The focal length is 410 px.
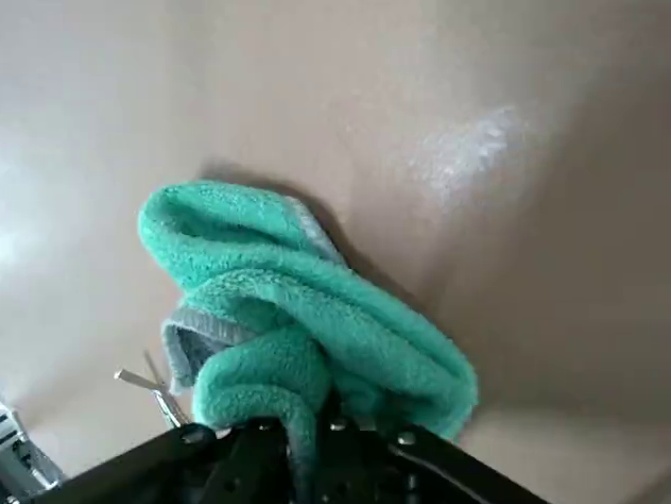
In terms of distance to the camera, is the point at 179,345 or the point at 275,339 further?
the point at 179,345

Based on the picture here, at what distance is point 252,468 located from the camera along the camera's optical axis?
0.08 m

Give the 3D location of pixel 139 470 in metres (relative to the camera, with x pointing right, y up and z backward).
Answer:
(-0.043, -0.048, -0.090)

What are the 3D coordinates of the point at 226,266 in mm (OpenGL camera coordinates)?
(-35, -5, -131)

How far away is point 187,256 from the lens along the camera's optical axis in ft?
0.44

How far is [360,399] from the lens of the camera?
0.13 m

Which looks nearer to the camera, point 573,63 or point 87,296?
point 573,63

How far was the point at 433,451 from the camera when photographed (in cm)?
9.6

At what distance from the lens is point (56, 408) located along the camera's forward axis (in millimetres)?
428

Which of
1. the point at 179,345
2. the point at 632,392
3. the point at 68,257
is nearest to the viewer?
the point at 632,392

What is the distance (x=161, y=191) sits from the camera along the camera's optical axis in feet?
0.46

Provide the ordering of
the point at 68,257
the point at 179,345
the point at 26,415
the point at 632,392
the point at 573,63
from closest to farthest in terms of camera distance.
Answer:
the point at 573,63 → the point at 632,392 → the point at 179,345 → the point at 68,257 → the point at 26,415

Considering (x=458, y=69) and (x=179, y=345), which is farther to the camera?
(x=179, y=345)

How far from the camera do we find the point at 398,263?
0.13m

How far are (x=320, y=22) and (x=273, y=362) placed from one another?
0.10 meters

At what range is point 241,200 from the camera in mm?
136

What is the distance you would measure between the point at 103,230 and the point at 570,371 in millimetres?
221

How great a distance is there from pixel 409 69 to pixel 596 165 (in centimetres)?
5.0

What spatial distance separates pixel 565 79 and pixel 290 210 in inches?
3.23

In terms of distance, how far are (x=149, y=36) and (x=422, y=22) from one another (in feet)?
0.33

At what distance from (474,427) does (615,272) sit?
0.240 ft

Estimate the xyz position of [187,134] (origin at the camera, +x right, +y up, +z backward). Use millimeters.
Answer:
(-56, 44, -156)

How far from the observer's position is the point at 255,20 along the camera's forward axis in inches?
4.78
